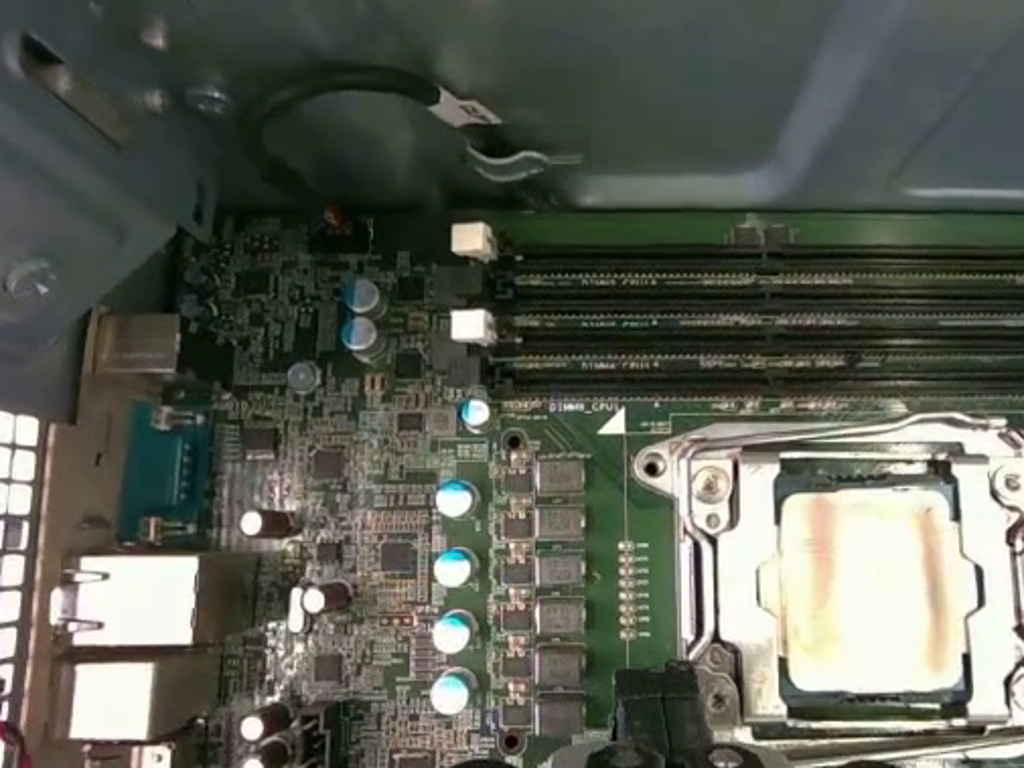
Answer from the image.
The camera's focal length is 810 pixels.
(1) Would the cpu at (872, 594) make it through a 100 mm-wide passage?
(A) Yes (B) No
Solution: (A)
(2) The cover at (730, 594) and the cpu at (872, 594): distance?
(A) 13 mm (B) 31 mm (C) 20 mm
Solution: (B)
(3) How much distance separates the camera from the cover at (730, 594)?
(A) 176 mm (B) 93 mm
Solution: (A)
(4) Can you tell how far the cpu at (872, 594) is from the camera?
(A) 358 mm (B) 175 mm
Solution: (B)
